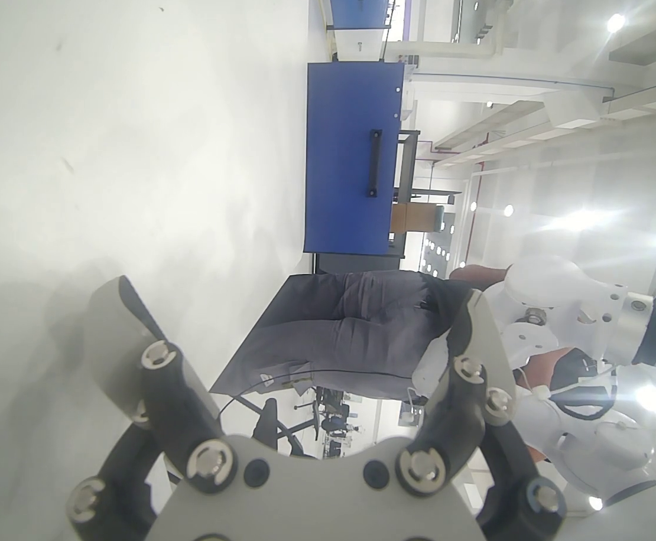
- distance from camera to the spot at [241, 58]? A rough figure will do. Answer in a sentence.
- The spot at [241, 58] has a depth from the camera of 23 cm.
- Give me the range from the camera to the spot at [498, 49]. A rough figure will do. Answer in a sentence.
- The spot at [498, 49] has a depth from the camera of 420 cm.
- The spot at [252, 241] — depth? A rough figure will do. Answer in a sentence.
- Looking through the camera, the spot at [252, 241] is about 28 cm away.
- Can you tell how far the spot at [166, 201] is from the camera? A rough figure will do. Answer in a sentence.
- The spot at [166, 201] lies at roughly 15 cm from the camera.
